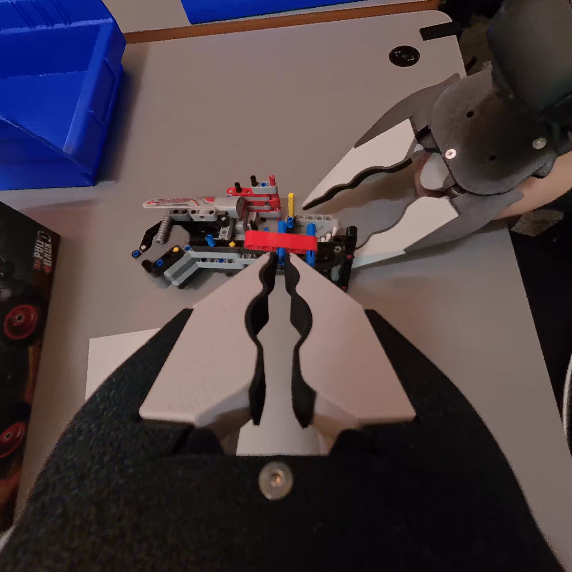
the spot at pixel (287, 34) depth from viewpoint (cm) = 36.9
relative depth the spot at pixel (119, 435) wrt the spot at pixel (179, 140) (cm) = -26.9
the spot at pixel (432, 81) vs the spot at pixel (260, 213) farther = spot at pixel (432, 81)
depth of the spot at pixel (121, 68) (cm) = 36.2
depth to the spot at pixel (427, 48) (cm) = 34.3
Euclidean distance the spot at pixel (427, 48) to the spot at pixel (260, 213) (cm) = 30.4
